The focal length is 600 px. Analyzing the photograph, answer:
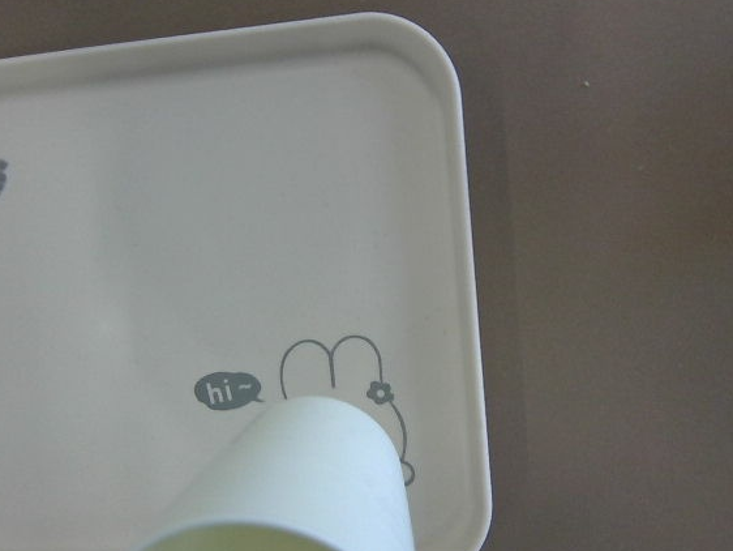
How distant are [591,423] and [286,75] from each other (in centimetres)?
18.3

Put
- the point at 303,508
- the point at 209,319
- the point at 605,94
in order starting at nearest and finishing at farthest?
1. the point at 303,508
2. the point at 605,94
3. the point at 209,319

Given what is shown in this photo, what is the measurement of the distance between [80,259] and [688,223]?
24.4 cm

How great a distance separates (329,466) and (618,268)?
0.143 m

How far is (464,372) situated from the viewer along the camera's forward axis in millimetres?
240

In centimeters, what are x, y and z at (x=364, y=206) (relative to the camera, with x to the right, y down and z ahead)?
(-0.1, -2.7, 24.0)

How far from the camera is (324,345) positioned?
0.245m

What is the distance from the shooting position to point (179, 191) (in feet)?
0.812

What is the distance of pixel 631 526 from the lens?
0.784 ft

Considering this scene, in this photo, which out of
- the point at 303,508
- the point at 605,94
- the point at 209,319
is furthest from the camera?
the point at 209,319

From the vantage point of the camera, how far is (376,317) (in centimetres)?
24.2

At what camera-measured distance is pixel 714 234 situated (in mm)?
229

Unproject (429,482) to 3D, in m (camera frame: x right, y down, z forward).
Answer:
(0.026, 0.084, 0.244)

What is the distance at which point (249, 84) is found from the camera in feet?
0.793

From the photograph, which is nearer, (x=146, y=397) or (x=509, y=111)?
(x=509, y=111)

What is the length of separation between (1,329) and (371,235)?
0.165 meters

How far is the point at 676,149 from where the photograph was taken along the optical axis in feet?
0.748

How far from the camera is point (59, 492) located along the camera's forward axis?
262mm

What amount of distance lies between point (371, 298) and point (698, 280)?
0.125 metres

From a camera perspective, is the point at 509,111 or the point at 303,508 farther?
the point at 509,111

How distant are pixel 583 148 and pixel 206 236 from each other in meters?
0.153

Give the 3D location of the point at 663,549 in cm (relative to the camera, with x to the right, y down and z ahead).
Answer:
(11.7, 10.8, 23.8)
